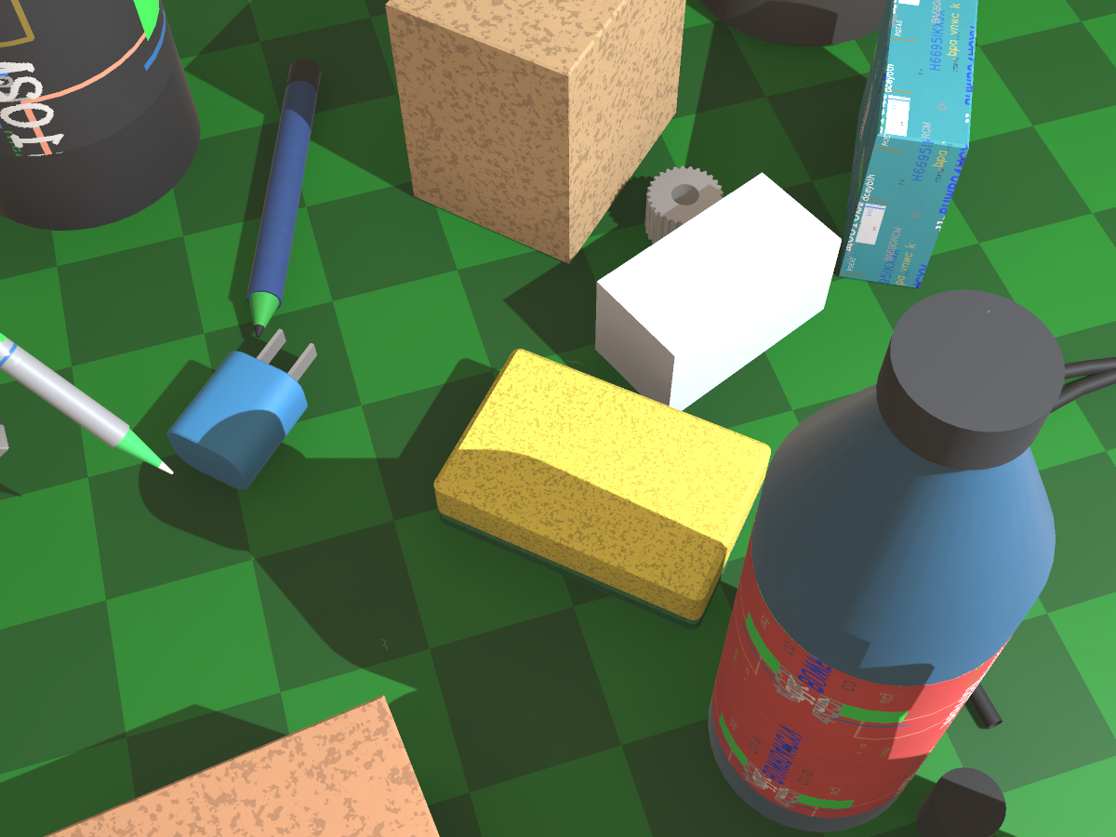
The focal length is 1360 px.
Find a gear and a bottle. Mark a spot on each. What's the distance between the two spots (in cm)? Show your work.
Gear: pixel (678, 199), depth ≈ 49.4 cm
Bottle: pixel (888, 565), depth ≈ 26.0 cm
Difference across the image ≈ 11.0 cm
Depth difference = 49.4 - 26.0 = 23.4 cm
Total distance = √(difference across the image² + depth difference²) = √(11.0² + 23.4²) = 25.9 cm
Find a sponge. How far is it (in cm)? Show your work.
Position in the image: (603, 486)
Opposite edges: (560, 573), (637, 393)
Apparent span = √((637 - 560)² + (573 - 393)²) = 196 px
Real span ≈ 6.2 cm
Depth = focal length · real span / apparent span = 1360 · 6.2 / 196 = 43.0 cm
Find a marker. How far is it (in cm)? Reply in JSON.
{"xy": [283, 193], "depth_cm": 49.5}
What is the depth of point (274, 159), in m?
0.506
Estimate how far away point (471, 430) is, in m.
0.426
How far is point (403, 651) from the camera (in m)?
0.414
